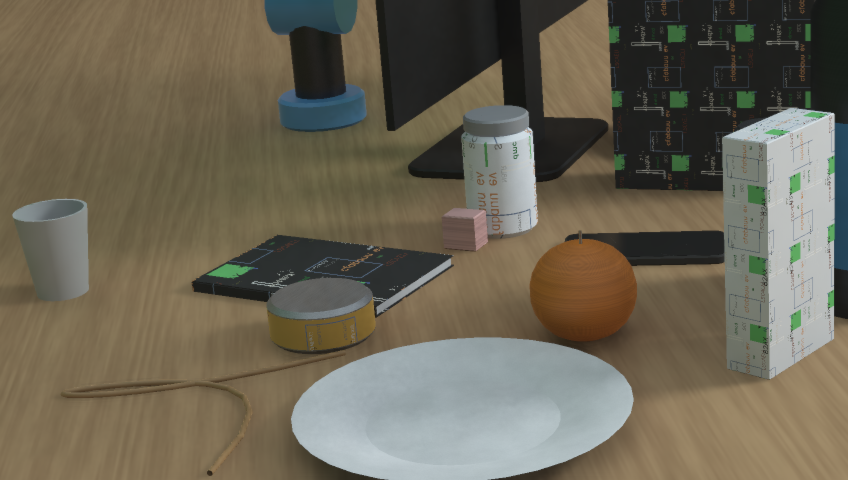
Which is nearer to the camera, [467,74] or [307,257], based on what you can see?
[307,257]

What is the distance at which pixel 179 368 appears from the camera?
125.1cm

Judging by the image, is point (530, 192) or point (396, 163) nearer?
point (530, 192)

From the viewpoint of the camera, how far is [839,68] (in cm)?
118.0

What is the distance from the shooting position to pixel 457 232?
1.46 meters

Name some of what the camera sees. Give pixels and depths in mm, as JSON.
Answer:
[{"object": "block", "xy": [464, 229], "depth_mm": 1453}, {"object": "book", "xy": [323, 260], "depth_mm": 1437}]

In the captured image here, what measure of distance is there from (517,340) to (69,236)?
43.3 cm

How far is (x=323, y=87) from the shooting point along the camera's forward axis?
1913mm

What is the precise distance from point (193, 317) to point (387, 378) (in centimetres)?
24.8

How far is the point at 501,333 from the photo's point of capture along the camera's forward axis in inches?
49.87

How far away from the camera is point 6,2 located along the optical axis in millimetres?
3006

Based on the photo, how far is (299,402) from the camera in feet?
3.71

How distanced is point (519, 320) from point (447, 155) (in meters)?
0.47

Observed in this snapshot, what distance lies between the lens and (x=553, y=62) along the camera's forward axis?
2.16 metres

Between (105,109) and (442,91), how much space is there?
2.303 ft

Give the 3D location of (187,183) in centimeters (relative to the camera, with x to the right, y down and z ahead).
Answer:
(-25.6, -6.1, 174.4)

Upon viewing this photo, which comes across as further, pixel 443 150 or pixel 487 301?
pixel 443 150

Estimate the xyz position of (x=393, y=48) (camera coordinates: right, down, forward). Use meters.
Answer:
(-0.027, -0.172, 1.446)
